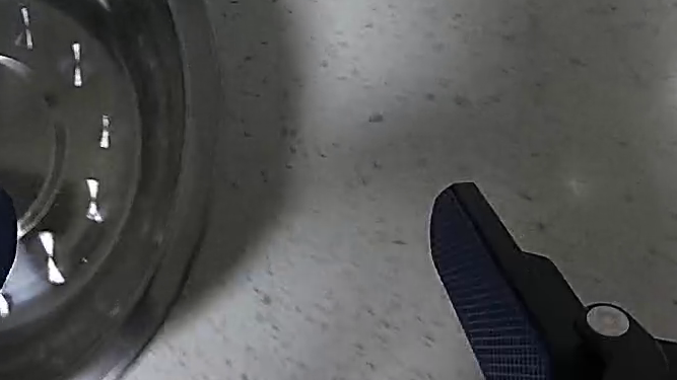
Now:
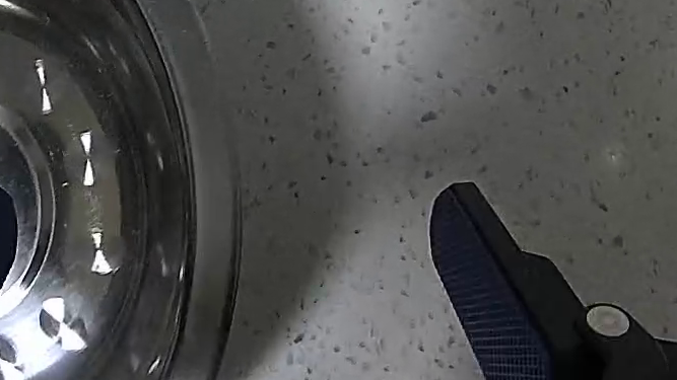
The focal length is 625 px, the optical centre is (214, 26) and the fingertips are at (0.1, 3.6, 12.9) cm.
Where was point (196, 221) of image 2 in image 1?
[179, 195]
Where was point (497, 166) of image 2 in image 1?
[435, 161]
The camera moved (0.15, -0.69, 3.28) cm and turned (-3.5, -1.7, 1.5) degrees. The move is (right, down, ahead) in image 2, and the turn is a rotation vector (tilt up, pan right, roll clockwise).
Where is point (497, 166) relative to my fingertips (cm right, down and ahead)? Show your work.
Same point in image 1: (435, 161)
Lens distortion: too large to triangulate
Depth by eye ~ 13.2 cm
Right of the camera ~ 6.6 cm
Down from the camera ~ 3.3 cm
Offset = (right, down, depth) - fingertips = (6.6, 3.3, 13.2) - (0.1, 3.6, 12.9) = (6.5, -0.3, 0.3) cm
If I closed now, would that point be between the fingertips? no
